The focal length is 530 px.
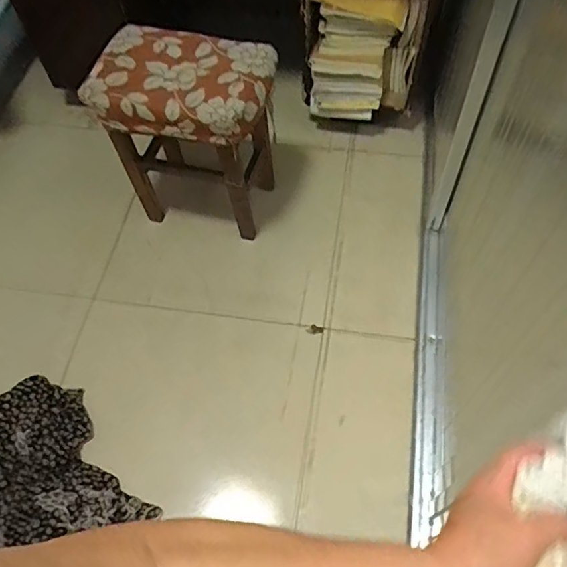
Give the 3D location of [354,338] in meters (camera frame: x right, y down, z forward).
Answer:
(0.174, 0.135, 1.292)

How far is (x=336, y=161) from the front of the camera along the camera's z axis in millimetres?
1611

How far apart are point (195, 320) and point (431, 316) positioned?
58.0 cm

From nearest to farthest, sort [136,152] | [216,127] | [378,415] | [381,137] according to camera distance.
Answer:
[216,127] < [378,415] < [136,152] < [381,137]

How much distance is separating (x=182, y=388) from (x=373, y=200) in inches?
28.38

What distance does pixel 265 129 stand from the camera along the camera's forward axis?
1.34m

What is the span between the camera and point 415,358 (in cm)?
122.7

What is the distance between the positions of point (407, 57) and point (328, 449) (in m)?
1.05

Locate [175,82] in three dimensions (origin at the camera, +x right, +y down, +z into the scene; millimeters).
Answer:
(-229, -426, 1117)

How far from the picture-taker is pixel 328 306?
52.44 inches

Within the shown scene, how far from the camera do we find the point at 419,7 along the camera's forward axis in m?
1.35

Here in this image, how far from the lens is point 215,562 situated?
29.6 cm

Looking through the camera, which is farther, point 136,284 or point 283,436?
point 136,284

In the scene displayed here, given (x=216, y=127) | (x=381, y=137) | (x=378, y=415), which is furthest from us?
(x=381, y=137)

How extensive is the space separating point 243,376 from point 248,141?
1.965 ft

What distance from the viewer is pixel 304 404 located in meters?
1.20

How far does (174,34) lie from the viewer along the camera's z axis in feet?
3.86

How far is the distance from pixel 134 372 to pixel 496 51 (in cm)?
99.0

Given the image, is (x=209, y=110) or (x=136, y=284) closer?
(x=209, y=110)

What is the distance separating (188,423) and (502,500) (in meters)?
0.93

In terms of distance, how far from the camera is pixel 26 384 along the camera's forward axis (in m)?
1.19

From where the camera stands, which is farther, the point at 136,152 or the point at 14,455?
the point at 136,152

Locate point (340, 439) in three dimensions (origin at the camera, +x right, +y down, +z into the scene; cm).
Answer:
(12.5, 34.2, 115.7)
